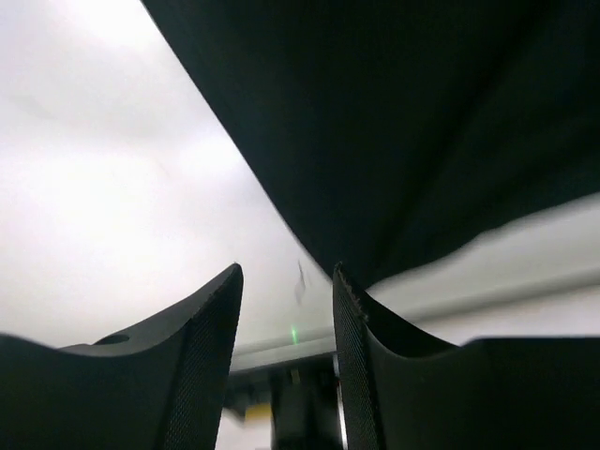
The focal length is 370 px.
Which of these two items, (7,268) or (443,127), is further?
(7,268)

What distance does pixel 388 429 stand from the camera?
60 mm

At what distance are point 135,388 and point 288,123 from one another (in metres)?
0.164

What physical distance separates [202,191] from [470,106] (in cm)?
15.7

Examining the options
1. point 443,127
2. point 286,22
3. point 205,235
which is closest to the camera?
point 286,22

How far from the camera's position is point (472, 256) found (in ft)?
0.872

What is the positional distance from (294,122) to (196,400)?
0.488 ft

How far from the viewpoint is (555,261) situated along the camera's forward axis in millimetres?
273

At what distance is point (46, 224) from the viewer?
23.4 cm

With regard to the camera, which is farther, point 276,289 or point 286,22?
point 276,289

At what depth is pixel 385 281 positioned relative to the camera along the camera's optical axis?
0.282 m

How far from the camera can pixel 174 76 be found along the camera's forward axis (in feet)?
0.583

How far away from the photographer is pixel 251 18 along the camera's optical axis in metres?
0.163

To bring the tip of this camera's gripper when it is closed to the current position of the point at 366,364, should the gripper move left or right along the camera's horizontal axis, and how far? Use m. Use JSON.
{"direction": "right", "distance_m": 0.018}

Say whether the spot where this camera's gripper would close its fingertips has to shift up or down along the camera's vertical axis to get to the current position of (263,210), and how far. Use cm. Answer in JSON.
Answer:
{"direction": "up", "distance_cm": 2.8}

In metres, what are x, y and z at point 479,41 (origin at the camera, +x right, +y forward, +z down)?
(0.084, 0.171, -0.088)

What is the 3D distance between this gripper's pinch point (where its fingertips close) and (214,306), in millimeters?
53

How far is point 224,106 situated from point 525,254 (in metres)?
0.233

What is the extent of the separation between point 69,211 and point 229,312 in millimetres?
168

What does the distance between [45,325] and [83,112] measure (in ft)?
0.679

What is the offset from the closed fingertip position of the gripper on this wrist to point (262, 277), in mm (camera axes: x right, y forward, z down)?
(-22, 123, 19)

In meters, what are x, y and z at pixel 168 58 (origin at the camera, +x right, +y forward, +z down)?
(-0.062, 0.172, -0.080)

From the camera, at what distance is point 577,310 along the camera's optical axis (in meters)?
0.306

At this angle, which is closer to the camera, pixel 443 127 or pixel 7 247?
pixel 443 127

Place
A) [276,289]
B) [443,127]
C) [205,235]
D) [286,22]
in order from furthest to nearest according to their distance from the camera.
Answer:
[276,289] > [205,235] > [443,127] > [286,22]

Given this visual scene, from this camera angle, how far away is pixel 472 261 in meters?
0.270

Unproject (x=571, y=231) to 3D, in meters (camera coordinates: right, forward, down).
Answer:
(0.189, 0.253, 0.002)
